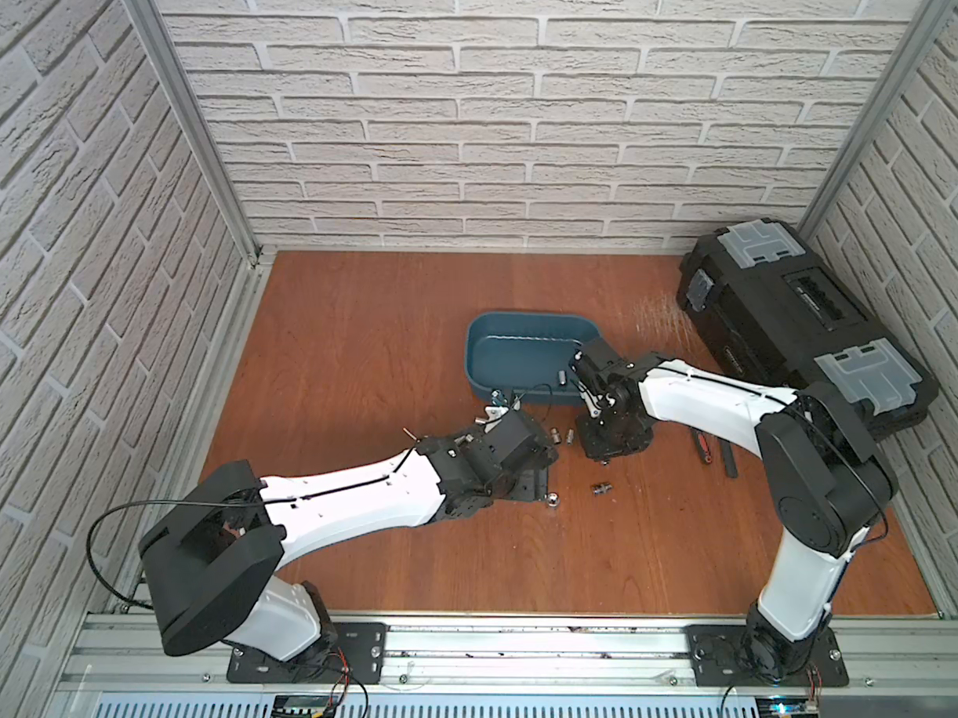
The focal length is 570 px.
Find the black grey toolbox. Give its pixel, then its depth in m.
(752, 290), 0.954 m
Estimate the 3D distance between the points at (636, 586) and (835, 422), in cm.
43.5
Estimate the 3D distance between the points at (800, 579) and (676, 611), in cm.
26.2
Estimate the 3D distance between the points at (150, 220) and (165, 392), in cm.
28.7
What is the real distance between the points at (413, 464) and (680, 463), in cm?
54.0
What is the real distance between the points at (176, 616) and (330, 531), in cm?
12.1
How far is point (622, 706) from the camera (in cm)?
72.2
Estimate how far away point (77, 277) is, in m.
0.746
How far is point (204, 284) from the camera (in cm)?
108.3
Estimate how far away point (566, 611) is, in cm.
79.8
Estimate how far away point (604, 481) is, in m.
0.912
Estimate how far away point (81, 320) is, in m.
0.751
